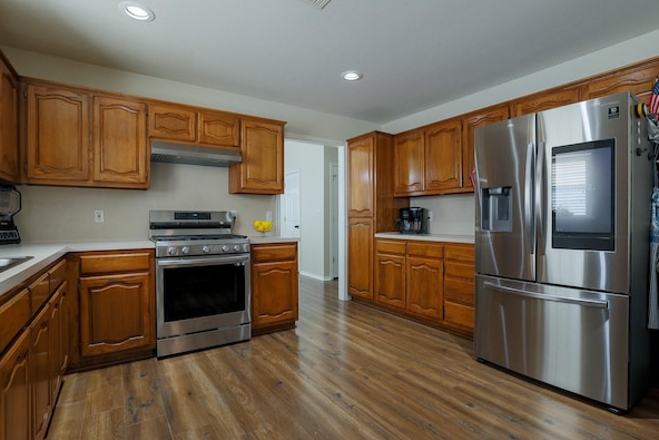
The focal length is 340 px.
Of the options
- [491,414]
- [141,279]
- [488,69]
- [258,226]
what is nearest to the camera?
[491,414]

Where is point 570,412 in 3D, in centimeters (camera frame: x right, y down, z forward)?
(141, 113, 197)

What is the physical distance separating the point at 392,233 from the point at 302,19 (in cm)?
261

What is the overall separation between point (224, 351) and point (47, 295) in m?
1.49

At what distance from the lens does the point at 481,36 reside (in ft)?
8.62

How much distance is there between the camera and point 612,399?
1945mm

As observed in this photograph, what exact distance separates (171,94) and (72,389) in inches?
106

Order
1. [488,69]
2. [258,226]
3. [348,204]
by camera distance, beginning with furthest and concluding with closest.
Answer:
[348,204], [258,226], [488,69]

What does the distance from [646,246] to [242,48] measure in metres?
3.18

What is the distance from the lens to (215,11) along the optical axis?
235 centimetres

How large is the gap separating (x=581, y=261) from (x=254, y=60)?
9.62 ft

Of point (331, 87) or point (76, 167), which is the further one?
point (331, 87)

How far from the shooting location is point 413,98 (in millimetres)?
4029

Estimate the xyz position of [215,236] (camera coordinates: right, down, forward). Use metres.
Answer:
(-1.05, 0.16, 3.18)

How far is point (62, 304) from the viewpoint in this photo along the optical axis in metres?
2.19

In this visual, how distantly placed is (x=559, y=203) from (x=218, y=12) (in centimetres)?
259

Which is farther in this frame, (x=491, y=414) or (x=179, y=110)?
(x=179, y=110)

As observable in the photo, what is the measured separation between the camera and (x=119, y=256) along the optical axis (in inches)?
104

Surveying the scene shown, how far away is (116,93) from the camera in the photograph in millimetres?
2917

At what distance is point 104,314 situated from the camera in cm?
260

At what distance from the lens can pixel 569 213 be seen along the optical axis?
213 cm

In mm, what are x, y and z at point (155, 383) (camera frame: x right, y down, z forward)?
(-1195, 1125, 2355)

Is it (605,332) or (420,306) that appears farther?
(420,306)
